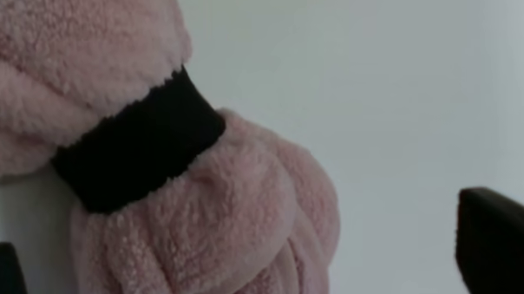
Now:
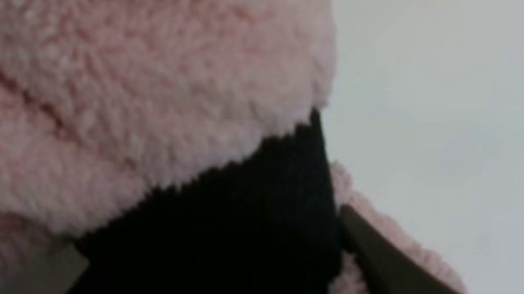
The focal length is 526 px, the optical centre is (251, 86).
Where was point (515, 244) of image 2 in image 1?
[398, 160]
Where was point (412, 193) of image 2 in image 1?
[308, 127]
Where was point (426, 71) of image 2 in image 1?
[308, 41]
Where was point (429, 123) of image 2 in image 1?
[315, 77]
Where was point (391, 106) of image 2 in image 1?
[284, 67]
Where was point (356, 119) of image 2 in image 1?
[258, 78]
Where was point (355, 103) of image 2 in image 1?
[256, 67]
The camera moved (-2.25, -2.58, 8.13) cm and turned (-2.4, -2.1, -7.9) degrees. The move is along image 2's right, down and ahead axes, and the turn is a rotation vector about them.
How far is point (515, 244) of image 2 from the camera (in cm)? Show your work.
Same point in image 1: (398, 160)
Lens distortion: small
Corrected for the turn = (398, 160) rotated by (2.4, 2.1, 7.9) degrees = (408, 159)
Shift in x = 408 - 515 = -107 px
Pixels from centre = 408 - 251 = 157 px
Depth = (focal length × move right - pixels from centre × move ahead) / shift = (526 × (-2.25) - 157 × 8.13) / (-107) = (-1183.5 - 1276.41) / (-107) = -2459.91 / (-107) = 23.0 cm
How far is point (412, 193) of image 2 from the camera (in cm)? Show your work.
Same point in image 1: (308, 127)
Lens distortion: small
Corrected for the turn = (308, 127) rotated by (2.4, 2.1, 7.9) degrees = (323, 114)
Shift in x = 323 - 412 = -89 px
Pixels from centre = 323 - 251 = 72 px
Depth = (focal length × move right - pixels from centre × move ahead) / shift = (526 × (-2.25) - 72 × 8.13) / (-89) = (-1183.5 - 585.36) / (-89) = -1768.86 / (-89) = 19.9 cm
